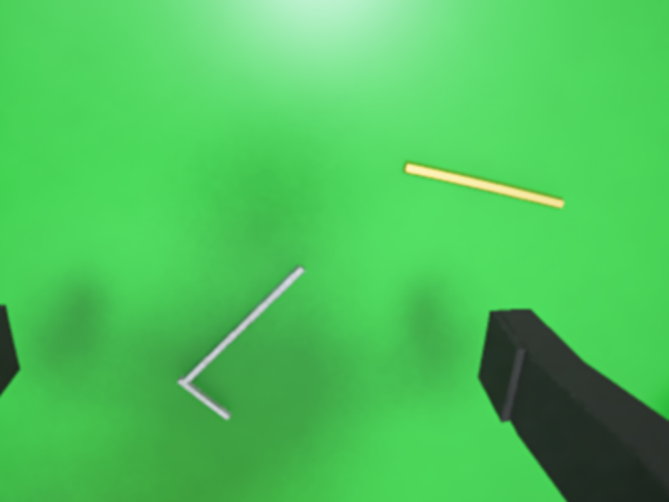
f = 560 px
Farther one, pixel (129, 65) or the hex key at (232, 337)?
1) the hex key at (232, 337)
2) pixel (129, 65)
1
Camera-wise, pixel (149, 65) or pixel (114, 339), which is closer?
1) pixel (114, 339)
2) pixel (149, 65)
2
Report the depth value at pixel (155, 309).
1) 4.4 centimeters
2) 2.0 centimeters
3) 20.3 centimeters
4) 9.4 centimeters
3
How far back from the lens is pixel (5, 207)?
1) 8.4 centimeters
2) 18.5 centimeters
2
